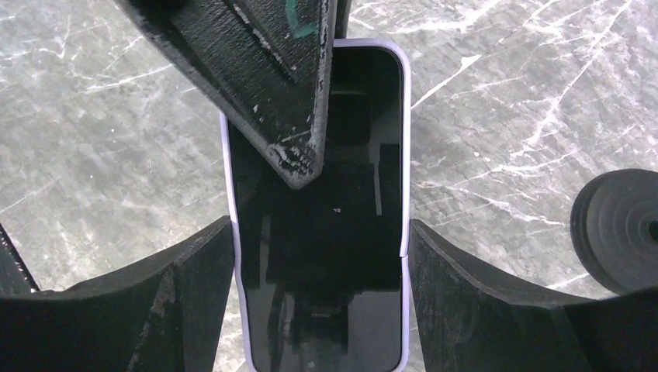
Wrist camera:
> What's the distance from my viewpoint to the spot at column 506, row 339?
The spot at column 506, row 339 sits about 6.1 cm away.
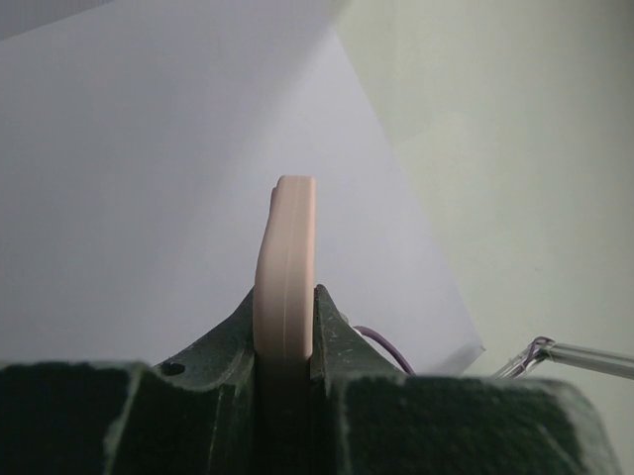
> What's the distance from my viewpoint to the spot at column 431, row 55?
The spot at column 431, row 55 sits about 103.5 cm away.
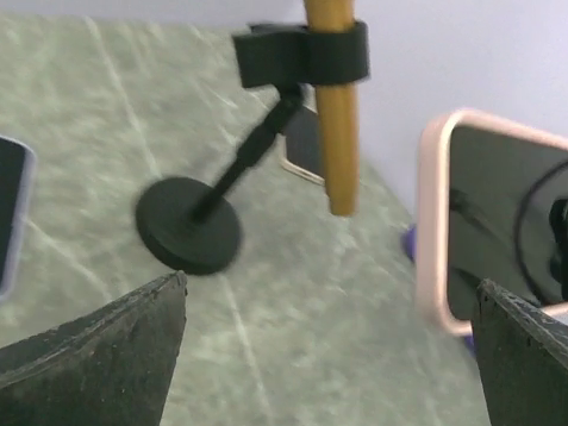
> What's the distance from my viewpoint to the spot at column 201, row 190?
The spot at column 201, row 190 sits about 54.2 cm away.
